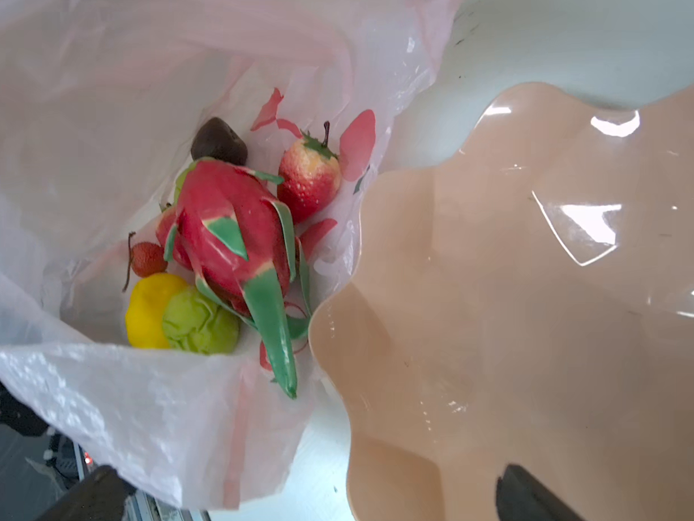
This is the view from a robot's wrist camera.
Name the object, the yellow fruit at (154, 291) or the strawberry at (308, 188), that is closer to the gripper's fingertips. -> The strawberry
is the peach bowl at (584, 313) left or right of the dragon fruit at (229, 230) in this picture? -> Right
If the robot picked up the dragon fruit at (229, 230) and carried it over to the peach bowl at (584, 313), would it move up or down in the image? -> Down
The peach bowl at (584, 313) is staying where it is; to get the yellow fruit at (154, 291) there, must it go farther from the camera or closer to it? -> Closer
